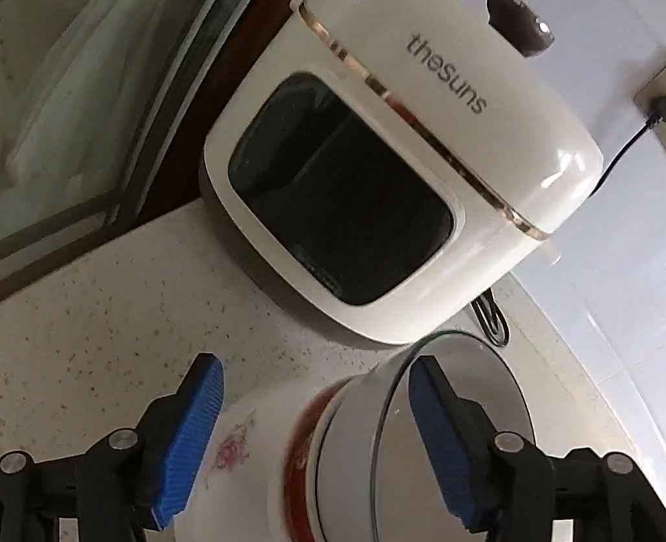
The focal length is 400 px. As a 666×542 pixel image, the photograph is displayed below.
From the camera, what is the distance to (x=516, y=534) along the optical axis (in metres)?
0.050

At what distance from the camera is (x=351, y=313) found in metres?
0.220

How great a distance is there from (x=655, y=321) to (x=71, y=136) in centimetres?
82.2

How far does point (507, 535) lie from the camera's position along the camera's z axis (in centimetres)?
5.0

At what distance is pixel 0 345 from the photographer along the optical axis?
0.446 feet

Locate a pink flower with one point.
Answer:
(231, 460)

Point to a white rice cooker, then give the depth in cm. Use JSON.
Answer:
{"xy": [400, 174], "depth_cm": 17.7}

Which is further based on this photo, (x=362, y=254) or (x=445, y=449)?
(x=362, y=254)

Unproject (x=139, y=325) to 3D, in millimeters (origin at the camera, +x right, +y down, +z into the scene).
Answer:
(-102, 29, 195)

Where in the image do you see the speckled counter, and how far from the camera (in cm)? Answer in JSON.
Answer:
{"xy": [17, 362], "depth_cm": 13.9}

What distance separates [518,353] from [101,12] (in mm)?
648

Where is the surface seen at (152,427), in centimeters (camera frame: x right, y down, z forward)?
(-3.9, 3.5, 7.7)

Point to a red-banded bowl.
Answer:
[306, 450]

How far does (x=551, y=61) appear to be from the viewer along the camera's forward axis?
360 mm

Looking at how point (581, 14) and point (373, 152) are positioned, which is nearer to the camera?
point (373, 152)

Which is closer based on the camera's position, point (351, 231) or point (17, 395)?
point (17, 395)

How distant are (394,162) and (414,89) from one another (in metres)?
0.035

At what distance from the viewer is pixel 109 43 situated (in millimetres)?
359

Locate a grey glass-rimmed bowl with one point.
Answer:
[417, 524]

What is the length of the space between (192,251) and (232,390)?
0.093 meters

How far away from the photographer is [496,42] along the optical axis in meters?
0.141

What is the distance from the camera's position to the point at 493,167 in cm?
16.7
